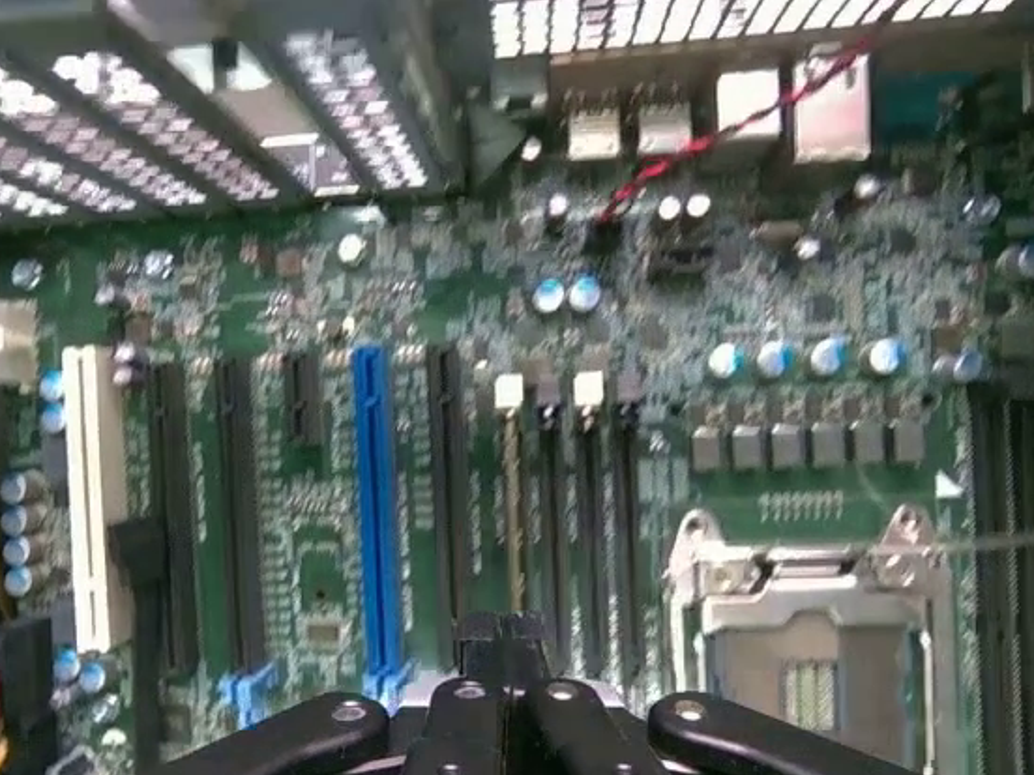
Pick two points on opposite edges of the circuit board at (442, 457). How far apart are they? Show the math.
Actual size ≈ 23.6 cm
Edge pixels: (128, 504), (952, 381)
Size in pixels = √((952 - 128)² + (504 - 381)²) = 833 px
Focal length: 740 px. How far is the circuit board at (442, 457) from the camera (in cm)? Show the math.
Distance = focal length · actual size / size in pixels = 740 · 23.6 / 833 = 21.0 cm
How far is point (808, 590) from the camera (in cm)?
19.6
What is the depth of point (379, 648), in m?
0.205
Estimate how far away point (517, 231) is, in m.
0.207
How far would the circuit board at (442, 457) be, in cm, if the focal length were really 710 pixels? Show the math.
Distance = focal length · actual size / size in pixels = 710 · 23.6 / 833 = 20.1 cm
